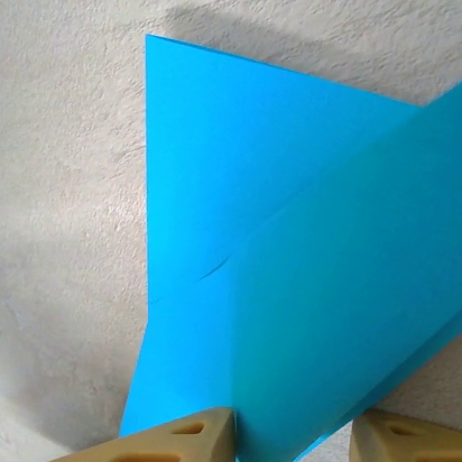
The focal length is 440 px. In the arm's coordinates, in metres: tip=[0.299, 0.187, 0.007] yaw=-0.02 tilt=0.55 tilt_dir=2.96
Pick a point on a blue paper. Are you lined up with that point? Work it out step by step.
Blue paper: at (336, 227)
Where the gripper would land: (301, 425)
Gap right in the image ≈ 0.008 m
Gap up in the image ≈ 0.045 m
Image right, in the arm's axes = (cos(yaw), sin(yaw)) = (cos(-0.02), sin(-0.02)) = (1.000, -0.020)
Image up, in the arm's axes = (-sin(yaw), cos(yaw)) = (0.020, 1.000)
Move = gap right × image right + gap up × image up = 0.008 × (1.000, -0.020) + 0.045 × (0.020, 1.000) = (0.009, 0.045) m
Target = tip + move = (0.299, 0.187) + (0.009, 0.045) = (0.308, 0.232) m
Length of the move = √(0.009² + 0.045²) = 0.046 m
Lined up (within 0.02 m)? 0.046 ≥ 0.02, so no
